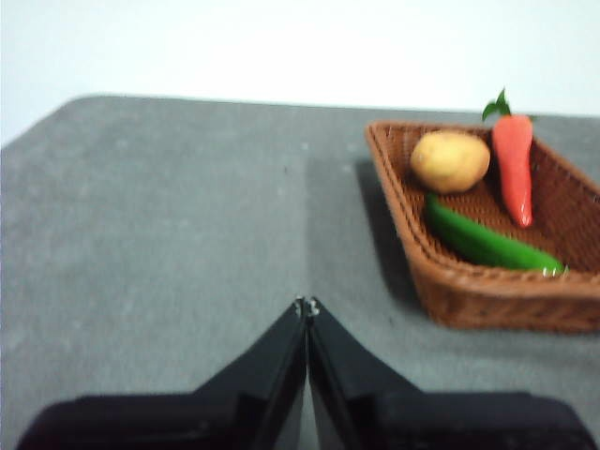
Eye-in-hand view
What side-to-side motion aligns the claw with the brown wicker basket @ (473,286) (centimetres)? Right: 9.7 centimetres
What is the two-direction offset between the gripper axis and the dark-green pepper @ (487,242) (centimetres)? Right: 14.1 centimetres; down: 5.7 centimetres
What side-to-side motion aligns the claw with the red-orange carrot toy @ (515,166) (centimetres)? Right: 21.1 centimetres
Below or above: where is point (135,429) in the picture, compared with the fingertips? Below
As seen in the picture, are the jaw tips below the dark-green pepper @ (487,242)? Yes
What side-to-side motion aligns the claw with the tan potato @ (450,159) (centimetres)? Right: 14.1 centimetres
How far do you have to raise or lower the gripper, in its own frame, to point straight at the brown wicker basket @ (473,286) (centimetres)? Down: 4.8 centimetres
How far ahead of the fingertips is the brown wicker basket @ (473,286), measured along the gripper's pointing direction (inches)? Around 4.1 inches
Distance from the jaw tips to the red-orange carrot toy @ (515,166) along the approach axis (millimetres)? Around 312 millimetres
